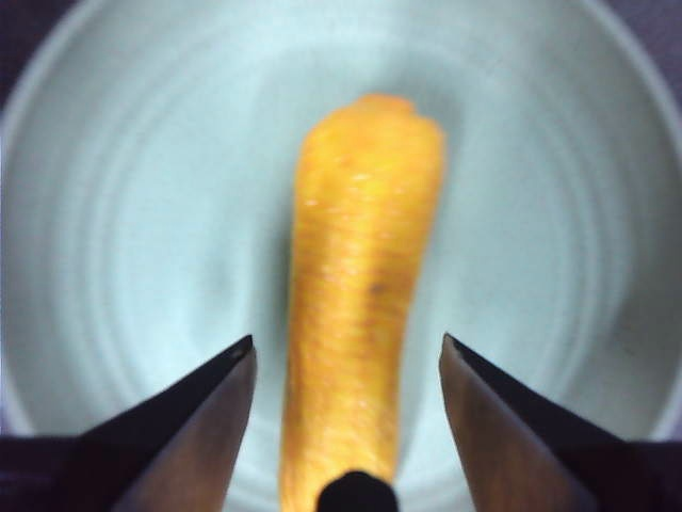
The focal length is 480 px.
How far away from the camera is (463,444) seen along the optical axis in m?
0.114

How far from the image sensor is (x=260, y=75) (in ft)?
0.478

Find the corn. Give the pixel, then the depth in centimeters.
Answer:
(356, 309), 11.8 centimeters

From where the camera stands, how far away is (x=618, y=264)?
149 millimetres

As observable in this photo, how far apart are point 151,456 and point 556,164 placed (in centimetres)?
13.4

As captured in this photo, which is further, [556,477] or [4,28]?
[4,28]

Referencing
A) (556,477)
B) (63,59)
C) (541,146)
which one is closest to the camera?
(556,477)

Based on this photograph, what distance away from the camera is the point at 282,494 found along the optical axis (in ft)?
0.434

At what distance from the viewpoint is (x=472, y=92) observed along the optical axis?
148 millimetres

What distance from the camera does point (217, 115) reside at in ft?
0.483

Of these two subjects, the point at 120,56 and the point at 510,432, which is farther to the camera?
the point at 120,56

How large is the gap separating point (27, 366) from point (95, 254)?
37mm

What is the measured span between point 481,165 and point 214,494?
116 mm

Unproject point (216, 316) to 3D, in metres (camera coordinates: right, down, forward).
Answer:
(-0.043, 0.020, 0.154)

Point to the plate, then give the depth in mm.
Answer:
[128, 213], 150 mm

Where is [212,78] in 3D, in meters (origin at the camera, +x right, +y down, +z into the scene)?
(-0.041, -0.053, 0.144)

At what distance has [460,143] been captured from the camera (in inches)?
5.94

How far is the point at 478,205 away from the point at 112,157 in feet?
0.372

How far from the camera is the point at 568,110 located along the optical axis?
14.3 cm
